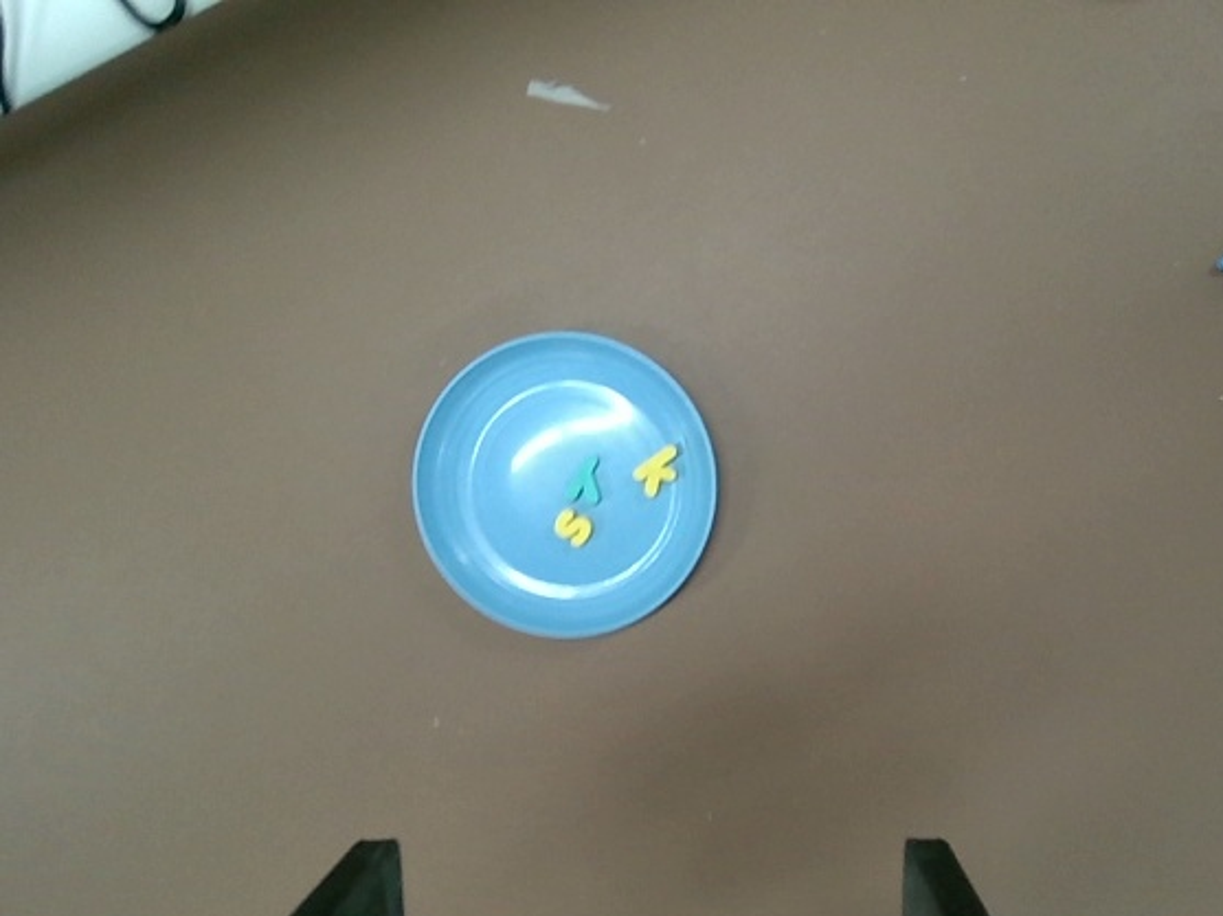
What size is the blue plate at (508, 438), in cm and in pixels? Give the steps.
Actual span ≈ 20.0 cm
Edges: (411, 485), (719, 485)
Span in the image = 719 - 411 = 308 px
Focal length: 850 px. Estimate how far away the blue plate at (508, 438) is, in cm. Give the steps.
Depth = focal length × actual span / span in the image = 850 × 20.0 / 308 = 55.2 cm
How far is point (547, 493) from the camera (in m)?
0.570
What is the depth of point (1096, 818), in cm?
60.3
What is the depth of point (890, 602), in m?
0.588
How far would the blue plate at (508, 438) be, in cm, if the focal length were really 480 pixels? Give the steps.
Depth = focal length × actual span / span in the image = 480 × 20.0 / 308 = 31.2 cm
